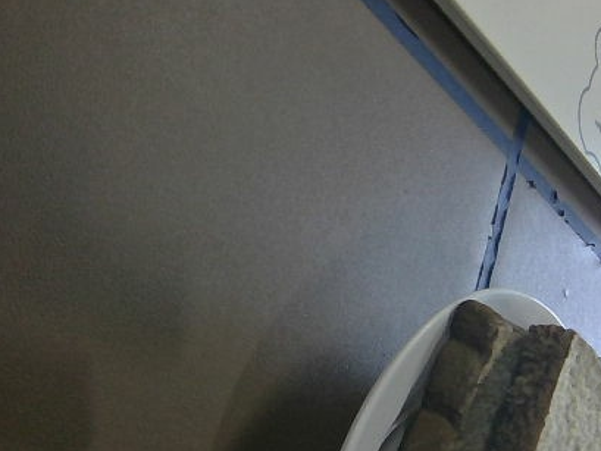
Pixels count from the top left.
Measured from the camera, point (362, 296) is 10 in away.
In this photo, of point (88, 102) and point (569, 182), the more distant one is point (569, 182).
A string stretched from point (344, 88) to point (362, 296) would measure 3 in.
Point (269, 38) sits 9 in from the camera.
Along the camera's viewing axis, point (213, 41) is 8 in out.
